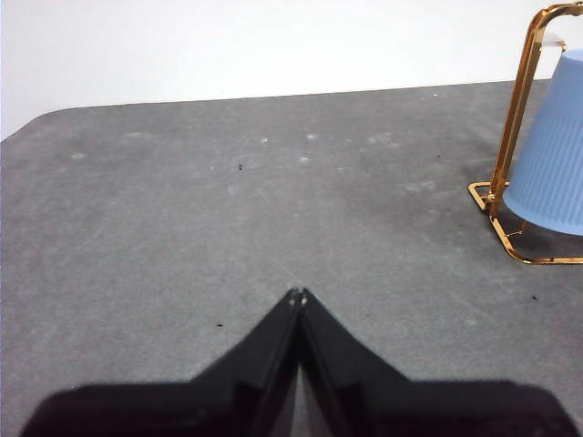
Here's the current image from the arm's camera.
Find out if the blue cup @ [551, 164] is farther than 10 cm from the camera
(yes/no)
yes
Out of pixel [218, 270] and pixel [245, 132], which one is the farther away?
pixel [245, 132]
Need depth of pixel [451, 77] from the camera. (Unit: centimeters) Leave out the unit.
70.5
